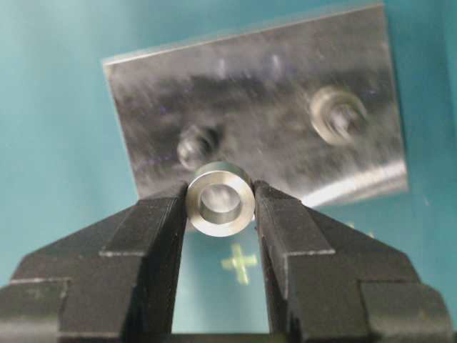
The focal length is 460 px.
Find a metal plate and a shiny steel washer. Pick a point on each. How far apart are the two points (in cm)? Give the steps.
Metal plate: at (271, 78), depth ≈ 24.2 cm
Shiny steel washer: at (221, 199), depth ≈ 25.8 cm
Offset in the image plane ≈ 6.9 cm
Depth offset = 25.8 - 24.2 = 1.6 cm
Straight-line distance = √(offset in the image plane² + depth offset²) = √(6.9² + 1.6²) = 7.1 cm
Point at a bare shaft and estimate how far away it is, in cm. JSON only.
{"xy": [197, 146], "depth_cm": 20.6}
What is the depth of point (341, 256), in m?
0.09
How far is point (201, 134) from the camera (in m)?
0.22
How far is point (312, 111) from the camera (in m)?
0.24
